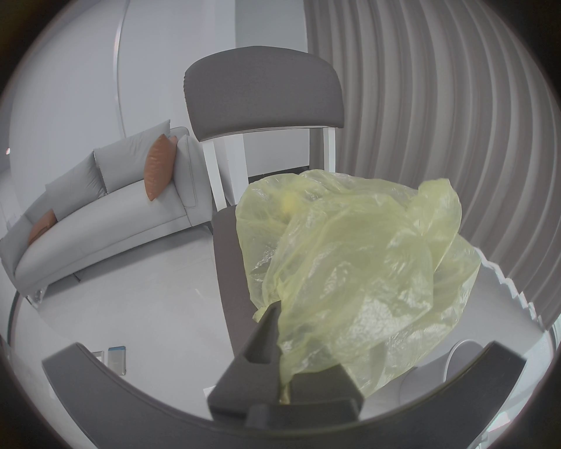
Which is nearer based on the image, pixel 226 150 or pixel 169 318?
pixel 169 318

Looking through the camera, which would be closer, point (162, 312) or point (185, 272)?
point (162, 312)

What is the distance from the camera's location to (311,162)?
203.7cm

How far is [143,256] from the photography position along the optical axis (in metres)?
0.823

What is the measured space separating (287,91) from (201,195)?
2.379ft

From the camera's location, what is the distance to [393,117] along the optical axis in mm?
935

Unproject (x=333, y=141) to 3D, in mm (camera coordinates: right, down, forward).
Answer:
(164, -261, 422)

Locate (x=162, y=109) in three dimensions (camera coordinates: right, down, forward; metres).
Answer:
(-1.089, -1.067, 0.953)

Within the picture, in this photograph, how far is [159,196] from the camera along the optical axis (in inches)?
27.10

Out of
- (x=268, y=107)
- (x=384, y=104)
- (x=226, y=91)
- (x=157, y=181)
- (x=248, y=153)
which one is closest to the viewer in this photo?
(x=226, y=91)

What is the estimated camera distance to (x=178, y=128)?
1071 mm

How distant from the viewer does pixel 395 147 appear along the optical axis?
105.3cm

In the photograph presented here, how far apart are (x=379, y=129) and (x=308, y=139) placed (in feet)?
3.267

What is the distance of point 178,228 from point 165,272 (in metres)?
0.275

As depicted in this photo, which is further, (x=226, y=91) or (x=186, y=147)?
(x=186, y=147)

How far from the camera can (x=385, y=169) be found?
121.8 cm

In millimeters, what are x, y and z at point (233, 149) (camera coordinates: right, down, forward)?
(-284, -459, 840)

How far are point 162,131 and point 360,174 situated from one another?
6.127 ft

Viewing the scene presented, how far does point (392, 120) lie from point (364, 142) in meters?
0.350

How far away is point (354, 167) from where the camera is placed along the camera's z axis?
1492mm

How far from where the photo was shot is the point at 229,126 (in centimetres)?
27.4

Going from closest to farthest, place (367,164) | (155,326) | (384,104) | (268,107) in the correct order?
(268,107)
(155,326)
(384,104)
(367,164)

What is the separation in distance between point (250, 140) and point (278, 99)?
4.750 feet
